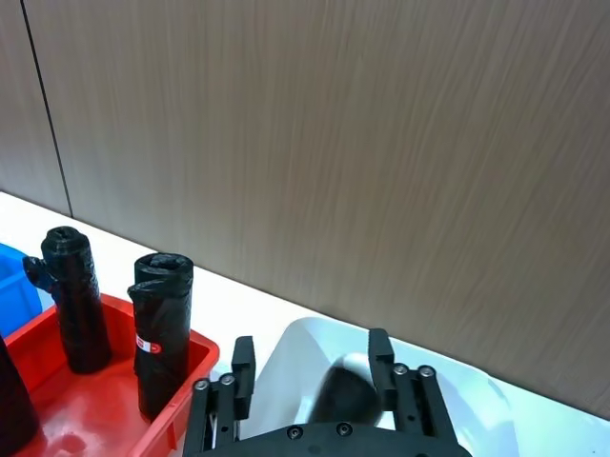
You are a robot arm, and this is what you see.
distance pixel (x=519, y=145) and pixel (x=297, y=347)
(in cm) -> 27.1 cm
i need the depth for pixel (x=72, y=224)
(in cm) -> 61.3 cm
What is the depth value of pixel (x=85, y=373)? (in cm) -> 38.7 cm
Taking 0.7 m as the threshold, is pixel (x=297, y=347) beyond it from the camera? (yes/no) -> no
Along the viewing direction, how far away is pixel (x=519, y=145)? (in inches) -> 12.8 in
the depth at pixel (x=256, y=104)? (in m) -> 0.409 m
